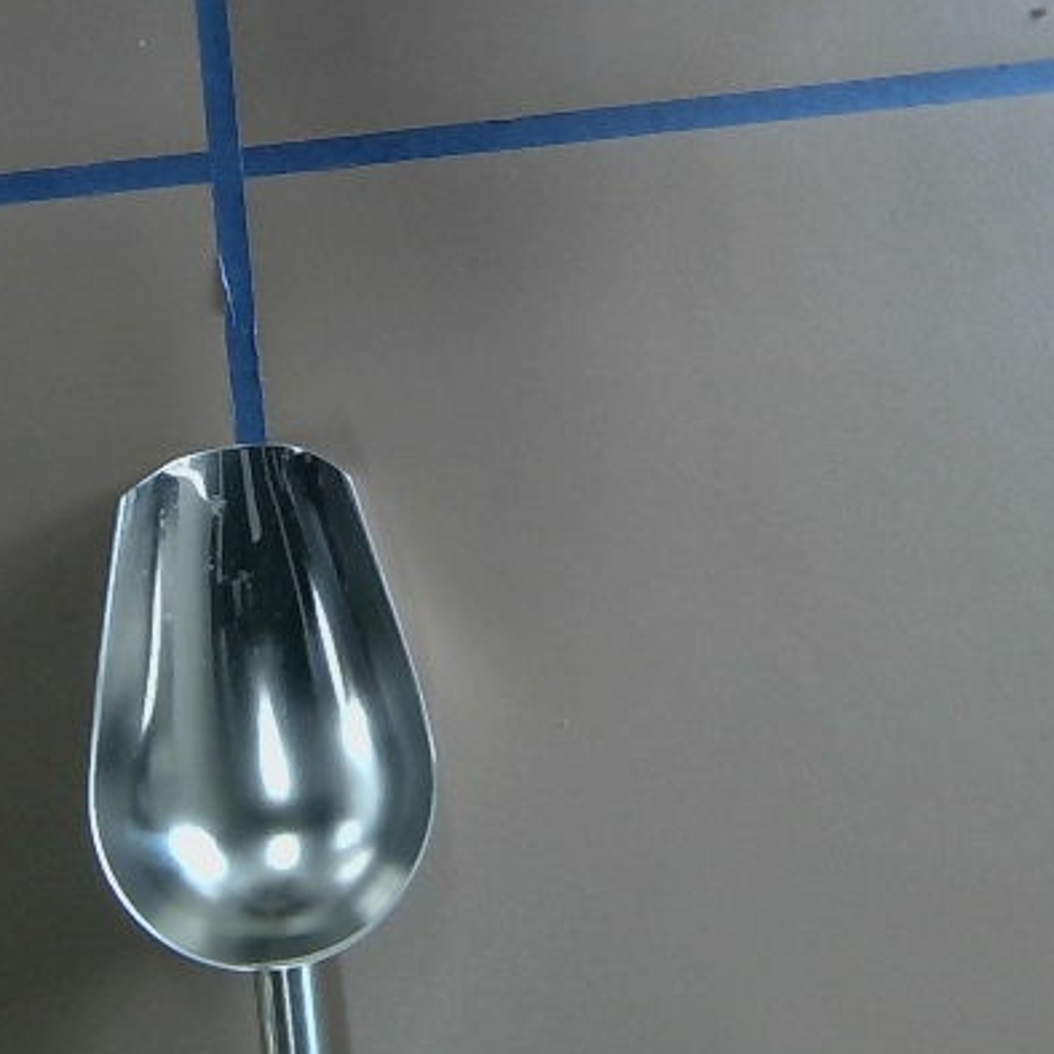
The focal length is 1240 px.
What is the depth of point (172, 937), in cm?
33.8
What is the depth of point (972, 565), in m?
0.382
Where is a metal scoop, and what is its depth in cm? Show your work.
Position in the image: (260, 745)
Edges: (94, 753), (432, 753)
Apparent size = 432 - 94 = 338 px
Physical size ≈ 9.5 cm
Distance = focal length * physical size / apparent size = 1240 * 9.5 / 338 = 34.9 cm
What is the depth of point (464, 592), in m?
0.386
